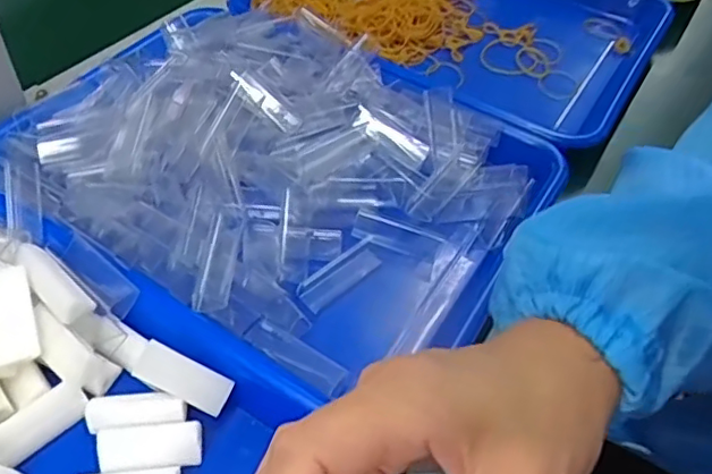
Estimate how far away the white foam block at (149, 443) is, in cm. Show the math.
Opposite edges: (96, 450), (202, 442)
Physical span ≈ 5.0 cm
Apparent span = √((202 − 96)² + (450 − 442)²) = 106 px
Focal length ≈ 640 px
Distance = focal length × physical span ÷ apparent span = 640 × 5.0 ÷ 106 = 30.2 cm
